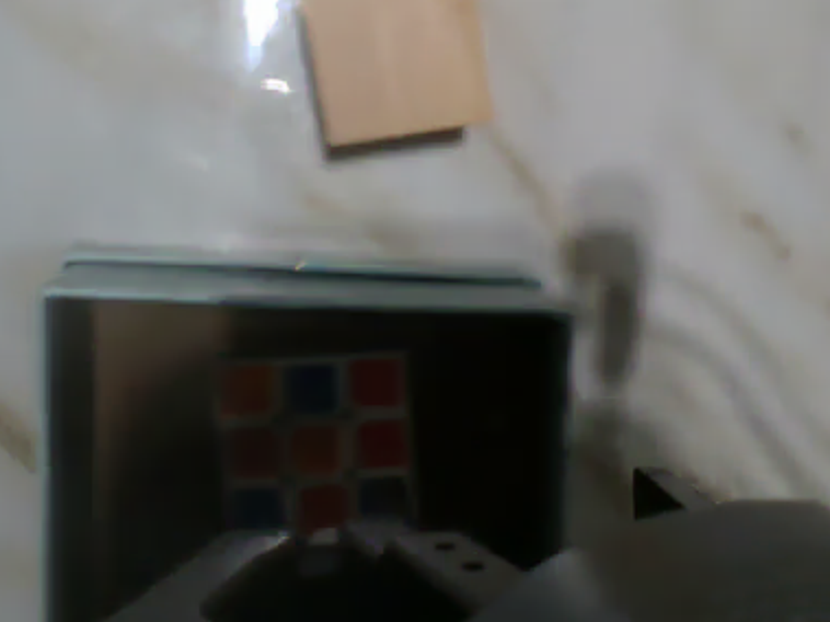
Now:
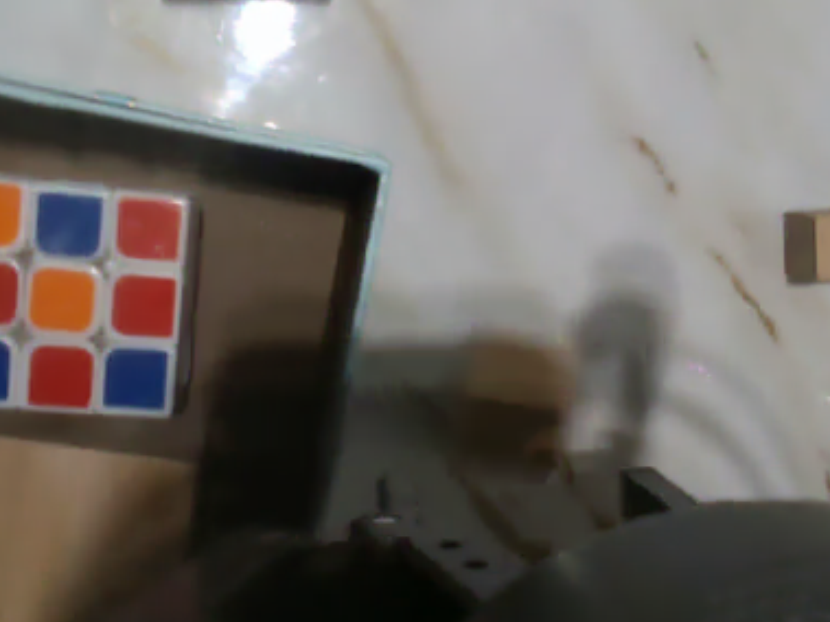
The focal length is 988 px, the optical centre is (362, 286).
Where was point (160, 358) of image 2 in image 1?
[399, 481]
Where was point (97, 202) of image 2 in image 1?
[331, 367]
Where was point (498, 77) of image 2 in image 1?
[622, 183]
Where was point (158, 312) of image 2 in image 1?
[392, 446]
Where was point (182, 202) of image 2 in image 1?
[399, 356]
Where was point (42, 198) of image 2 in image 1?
[288, 371]
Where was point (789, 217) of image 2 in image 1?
out of view
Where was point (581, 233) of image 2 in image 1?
[710, 303]
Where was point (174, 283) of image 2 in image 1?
[401, 422]
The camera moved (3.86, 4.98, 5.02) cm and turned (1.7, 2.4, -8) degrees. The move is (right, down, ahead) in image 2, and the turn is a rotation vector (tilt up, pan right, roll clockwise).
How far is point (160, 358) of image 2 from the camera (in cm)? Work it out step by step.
Match in image 1: (399, 481)
Lens distortion: small
Without the rotation = (399, 481) rotated by (-1.7, -2.4, 8) degrees = (328, 512)
Shift in x = 328 − 160 = 168 px
Pixels from centre = 328 − 362 = -34 px
Depth = (focal length × move right − pixels from centre × move ahead) ÷ shift = (988 × 3.86 − (-34) × 5.02) ÷ 168 = (3813.68 − (-170.68)) ÷ 168 = 3984.36 ÷ 168 = 23.7 cm
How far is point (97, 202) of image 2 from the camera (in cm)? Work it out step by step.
Match in image 1: (331, 367)
Lens distortion: small
Without the rotation = (331, 367) rotated by (-1.7, -2.4, 8) degrees = (276, 389)
Shift in y = 389 − 202 = 187 px
Pixels from centre = 389 − 286 = 103 px
Depth = (focal length × move down − pixels from centre × move ahead) ÷ shift = (988 × 4.98 − 103 × 5.02) ÷ 187 = (4920.24 − 517.06) ÷ 187 = 4403.18 ÷ 187 = 23.5 cm
